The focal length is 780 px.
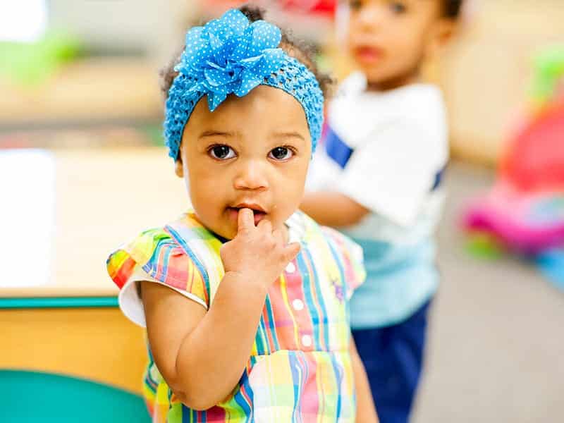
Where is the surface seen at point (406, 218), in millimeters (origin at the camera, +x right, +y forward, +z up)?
(188, 1175, -11)

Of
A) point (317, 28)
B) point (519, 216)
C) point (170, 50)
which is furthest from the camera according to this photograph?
point (170, 50)

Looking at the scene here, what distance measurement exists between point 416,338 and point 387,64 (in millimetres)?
456

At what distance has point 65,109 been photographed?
12.6ft

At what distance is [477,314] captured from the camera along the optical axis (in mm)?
2309

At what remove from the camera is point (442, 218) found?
299cm

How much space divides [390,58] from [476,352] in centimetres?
112

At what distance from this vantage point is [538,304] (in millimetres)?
2361

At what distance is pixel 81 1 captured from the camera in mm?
4109

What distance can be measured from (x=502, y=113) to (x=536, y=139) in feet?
2.53

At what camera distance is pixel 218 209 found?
0.75 m

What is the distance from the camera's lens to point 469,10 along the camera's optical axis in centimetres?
350

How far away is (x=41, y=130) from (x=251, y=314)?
10.6ft

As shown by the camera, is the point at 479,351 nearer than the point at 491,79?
Yes

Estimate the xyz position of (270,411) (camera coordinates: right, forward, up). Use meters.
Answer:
(-0.01, 0.73, -0.19)

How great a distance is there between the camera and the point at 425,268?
1.30m

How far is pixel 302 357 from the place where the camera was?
77 cm

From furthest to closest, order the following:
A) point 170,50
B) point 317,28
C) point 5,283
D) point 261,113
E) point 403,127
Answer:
point 170,50 > point 317,28 > point 403,127 > point 5,283 > point 261,113

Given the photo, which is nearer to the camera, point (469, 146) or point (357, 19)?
point (357, 19)

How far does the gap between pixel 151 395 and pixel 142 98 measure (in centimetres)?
325

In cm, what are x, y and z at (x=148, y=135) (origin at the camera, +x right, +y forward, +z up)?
(-61, 353, 35)

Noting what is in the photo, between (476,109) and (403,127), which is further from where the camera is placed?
(476,109)

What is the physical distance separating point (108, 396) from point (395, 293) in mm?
487
